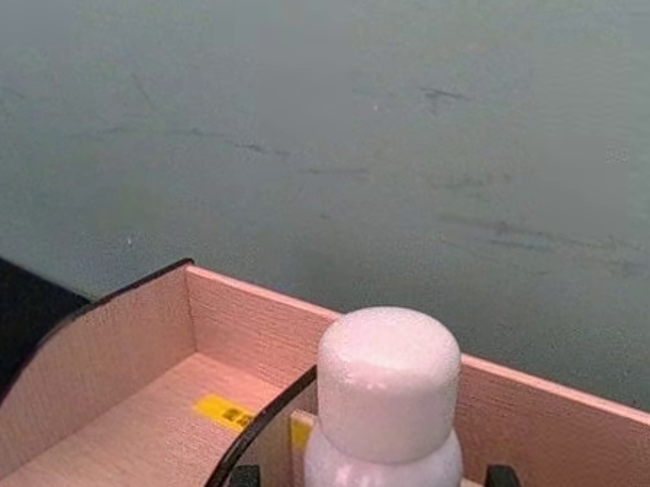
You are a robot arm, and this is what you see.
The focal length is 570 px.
will need to grip the lid at (388, 358), how wide is it

3.4 cm

If I'm looking through this camera, how far away is the bottle at (385, 467)?

14.1 cm

I'd like the distance from the camera to the lid at (388, 358).

13.5 cm

